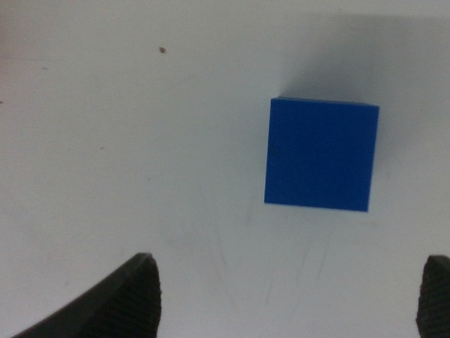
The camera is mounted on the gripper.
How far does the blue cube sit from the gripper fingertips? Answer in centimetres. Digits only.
9.5

